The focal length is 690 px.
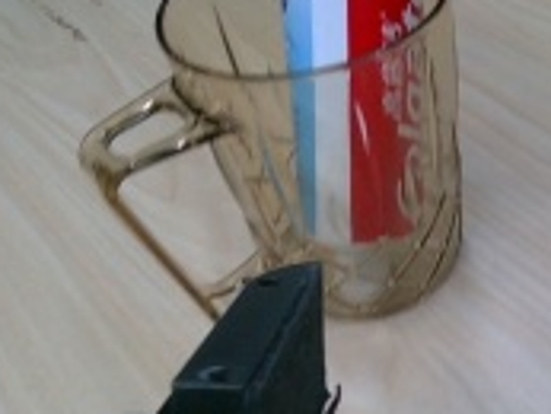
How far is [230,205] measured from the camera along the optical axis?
28.9cm

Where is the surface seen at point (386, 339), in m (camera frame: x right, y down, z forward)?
(0.037, 0.044, 0.225)

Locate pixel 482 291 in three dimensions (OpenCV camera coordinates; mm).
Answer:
(71, 29, 229)

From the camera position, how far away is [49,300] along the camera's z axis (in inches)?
10.88

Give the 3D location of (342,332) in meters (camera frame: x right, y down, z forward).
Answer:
(0.023, 0.042, 0.232)

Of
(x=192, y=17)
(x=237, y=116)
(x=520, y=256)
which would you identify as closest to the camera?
(x=237, y=116)

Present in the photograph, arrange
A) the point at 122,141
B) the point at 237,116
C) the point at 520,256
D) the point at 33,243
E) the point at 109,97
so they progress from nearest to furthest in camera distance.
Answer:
the point at 237,116 < the point at 520,256 < the point at 33,243 < the point at 122,141 < the point at 109,97

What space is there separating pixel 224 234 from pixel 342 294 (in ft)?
0.227

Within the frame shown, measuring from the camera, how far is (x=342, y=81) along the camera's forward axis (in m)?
0.161

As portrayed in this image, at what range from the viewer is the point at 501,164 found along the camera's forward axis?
0.269 metres

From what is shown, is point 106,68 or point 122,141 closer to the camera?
point 122,141

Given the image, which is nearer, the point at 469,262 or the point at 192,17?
the point at 192,17

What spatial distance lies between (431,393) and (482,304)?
3.8cm

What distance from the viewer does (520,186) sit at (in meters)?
0.258

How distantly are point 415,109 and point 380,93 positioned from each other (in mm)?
14

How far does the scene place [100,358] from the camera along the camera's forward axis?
251 mm

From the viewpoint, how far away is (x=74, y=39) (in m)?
0.410

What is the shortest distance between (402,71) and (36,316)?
17.1 centimetres

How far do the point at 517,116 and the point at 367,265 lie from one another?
11.9cm

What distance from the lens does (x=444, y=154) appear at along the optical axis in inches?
7.87

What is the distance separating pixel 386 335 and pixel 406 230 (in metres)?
0.041

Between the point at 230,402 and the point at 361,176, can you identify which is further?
the point at 361,176

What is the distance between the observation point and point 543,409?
193 mm
